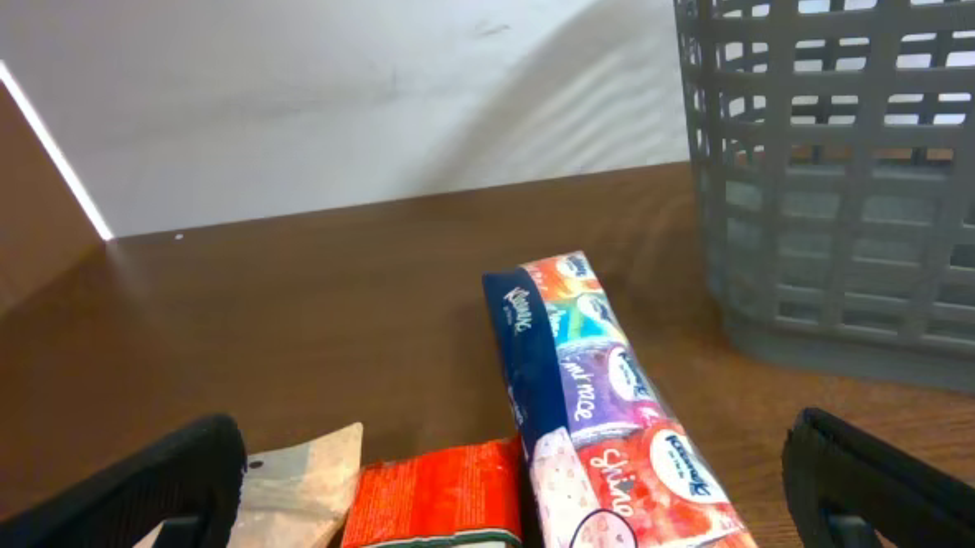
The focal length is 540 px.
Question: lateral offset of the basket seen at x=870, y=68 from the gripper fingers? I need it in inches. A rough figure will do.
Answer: 5 right

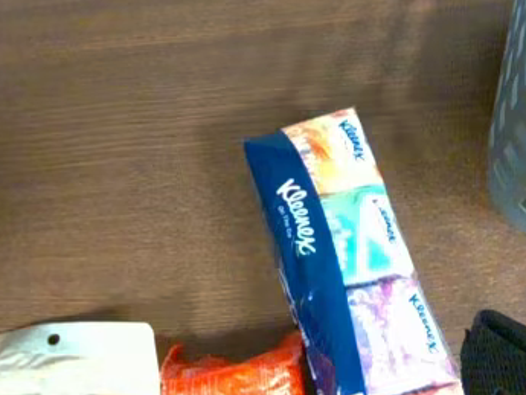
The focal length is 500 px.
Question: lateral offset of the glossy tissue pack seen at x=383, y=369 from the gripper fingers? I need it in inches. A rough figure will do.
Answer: 3 right

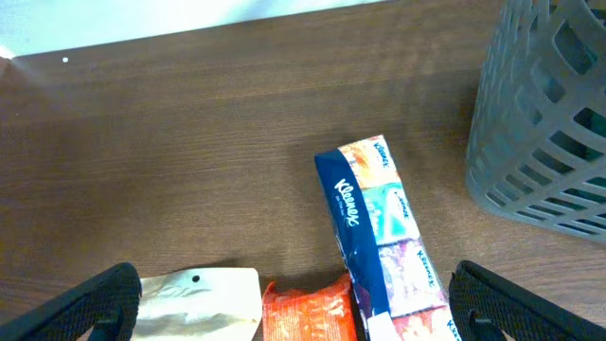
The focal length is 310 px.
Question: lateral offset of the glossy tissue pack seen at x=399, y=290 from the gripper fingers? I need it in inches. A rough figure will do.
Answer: 3 right

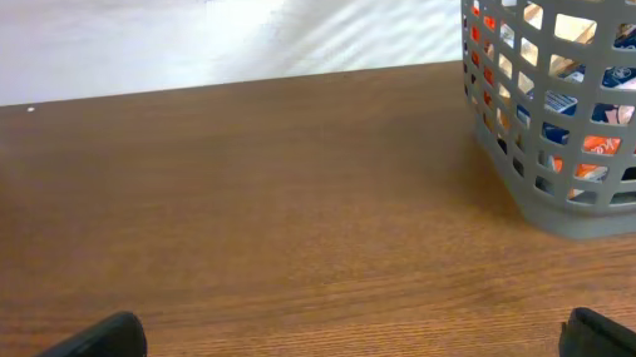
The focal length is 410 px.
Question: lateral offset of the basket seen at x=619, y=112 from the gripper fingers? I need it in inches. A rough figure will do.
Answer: 6 right

